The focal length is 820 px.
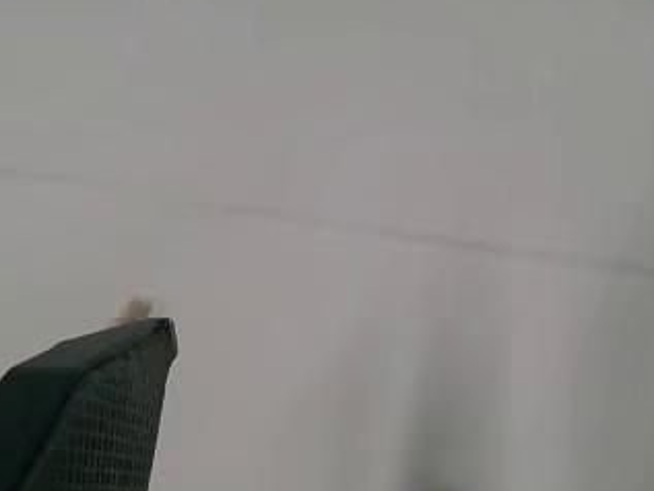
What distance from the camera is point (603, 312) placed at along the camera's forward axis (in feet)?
0.676

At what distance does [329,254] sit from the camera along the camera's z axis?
9.50 inches

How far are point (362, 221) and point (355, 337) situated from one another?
0.049 metres

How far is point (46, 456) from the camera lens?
6.7 centimetres

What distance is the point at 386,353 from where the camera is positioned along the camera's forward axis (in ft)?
0.679

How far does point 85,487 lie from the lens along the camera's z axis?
73 millimetres

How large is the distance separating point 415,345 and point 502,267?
3.7cm

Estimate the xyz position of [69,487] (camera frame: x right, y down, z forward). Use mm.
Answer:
(-22, 21, 70)

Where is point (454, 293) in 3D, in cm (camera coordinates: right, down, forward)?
(3.5, 1.3, 22.0)

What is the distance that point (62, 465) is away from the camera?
0.227ft

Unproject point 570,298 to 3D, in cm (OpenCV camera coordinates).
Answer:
(6.4, 1.4, 21.3)

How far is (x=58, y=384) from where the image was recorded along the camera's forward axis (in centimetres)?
7.4

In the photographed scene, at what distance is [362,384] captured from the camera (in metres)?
0.200

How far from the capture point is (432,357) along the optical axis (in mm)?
204
